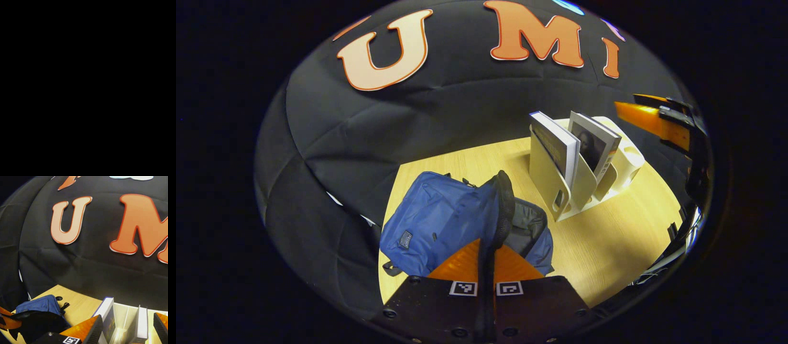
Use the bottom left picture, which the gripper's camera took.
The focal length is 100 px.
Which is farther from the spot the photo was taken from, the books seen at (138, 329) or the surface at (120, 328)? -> The surface at (120, 328).
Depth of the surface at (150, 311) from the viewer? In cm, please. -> About 26cm.
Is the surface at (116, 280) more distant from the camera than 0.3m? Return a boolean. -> True
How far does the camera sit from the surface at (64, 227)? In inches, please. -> About 21in.
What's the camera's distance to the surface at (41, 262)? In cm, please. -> About 75cm.
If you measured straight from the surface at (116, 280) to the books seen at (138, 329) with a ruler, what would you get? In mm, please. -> About 320mm.
